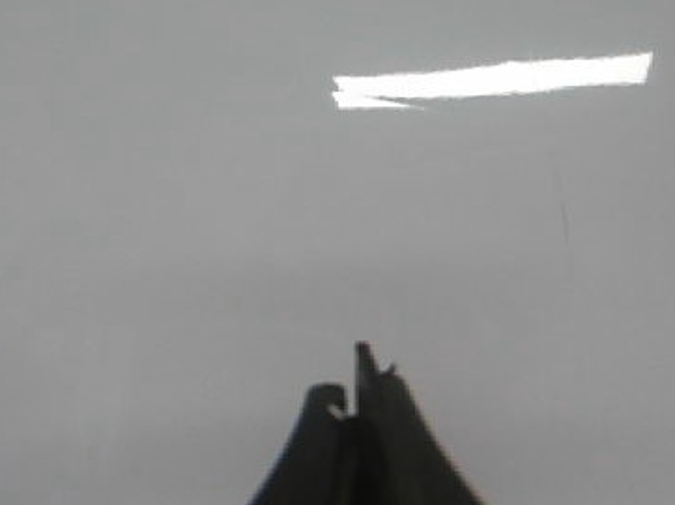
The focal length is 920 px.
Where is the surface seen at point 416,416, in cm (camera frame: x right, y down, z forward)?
(0.9, 1.8, 10.4)

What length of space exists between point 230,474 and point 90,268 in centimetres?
9.8

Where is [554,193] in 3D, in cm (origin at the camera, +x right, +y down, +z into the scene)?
(8.2, -2.2, 34.7)

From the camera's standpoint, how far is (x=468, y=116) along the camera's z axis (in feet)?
1.141

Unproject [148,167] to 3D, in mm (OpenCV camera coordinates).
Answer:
(-74, -33, 360)

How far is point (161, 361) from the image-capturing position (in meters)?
0.368

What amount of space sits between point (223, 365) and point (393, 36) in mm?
144

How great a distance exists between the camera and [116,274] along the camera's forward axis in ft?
1.200

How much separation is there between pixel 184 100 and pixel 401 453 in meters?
0.282

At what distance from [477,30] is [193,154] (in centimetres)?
11.9

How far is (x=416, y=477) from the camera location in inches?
3.50

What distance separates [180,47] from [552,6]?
143mm

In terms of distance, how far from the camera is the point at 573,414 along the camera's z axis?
353mm

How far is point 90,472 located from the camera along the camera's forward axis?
1.236 ft

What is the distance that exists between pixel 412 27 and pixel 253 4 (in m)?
0.062

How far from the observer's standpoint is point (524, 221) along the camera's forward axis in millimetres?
349

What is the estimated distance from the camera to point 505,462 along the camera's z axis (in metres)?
0.357

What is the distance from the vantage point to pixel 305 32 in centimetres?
35.0

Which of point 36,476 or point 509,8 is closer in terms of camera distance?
point 509,8
